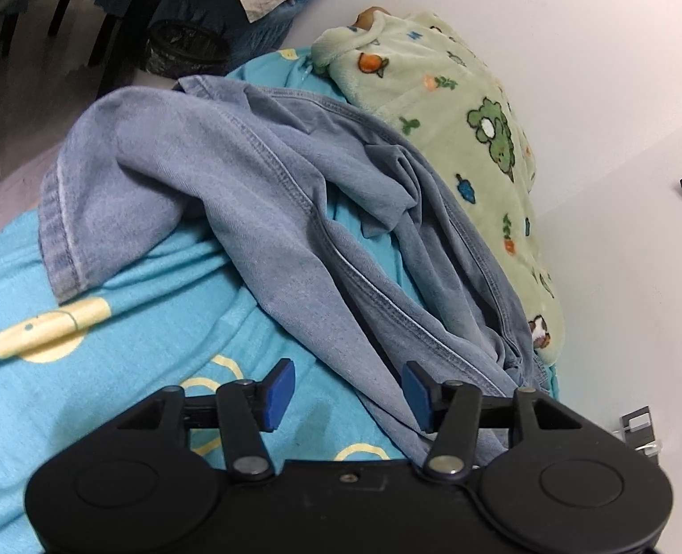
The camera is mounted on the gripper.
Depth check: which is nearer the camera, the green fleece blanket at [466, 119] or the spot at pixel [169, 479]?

the spot at pixel [169, 479]

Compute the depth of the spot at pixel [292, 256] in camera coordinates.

about 0.226m

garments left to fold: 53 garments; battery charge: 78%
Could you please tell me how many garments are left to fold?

53 garments

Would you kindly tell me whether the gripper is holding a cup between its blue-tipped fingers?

No, there is no cup between the gripper's fingers.

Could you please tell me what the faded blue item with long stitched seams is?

A pair of jeans

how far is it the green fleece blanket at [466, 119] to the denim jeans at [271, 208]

about 0.527m

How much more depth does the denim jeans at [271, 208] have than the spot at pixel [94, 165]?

about 0.080m

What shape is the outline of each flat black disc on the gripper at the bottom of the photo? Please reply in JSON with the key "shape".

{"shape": "round"}

